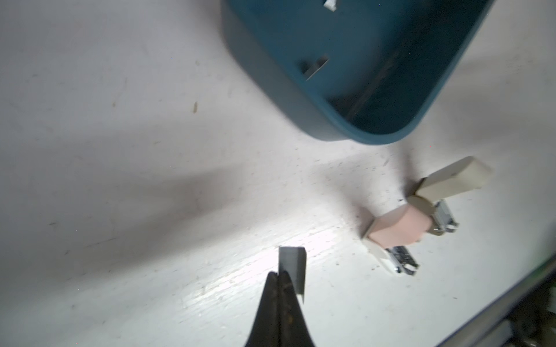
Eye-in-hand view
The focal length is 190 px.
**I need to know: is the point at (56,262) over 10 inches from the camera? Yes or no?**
No

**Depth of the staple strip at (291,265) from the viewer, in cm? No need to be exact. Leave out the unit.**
9

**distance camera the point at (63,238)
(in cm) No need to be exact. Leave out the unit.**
12

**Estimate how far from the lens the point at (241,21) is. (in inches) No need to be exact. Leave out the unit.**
4

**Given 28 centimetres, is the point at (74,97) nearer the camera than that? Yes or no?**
Yes

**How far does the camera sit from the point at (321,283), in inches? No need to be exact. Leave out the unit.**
7

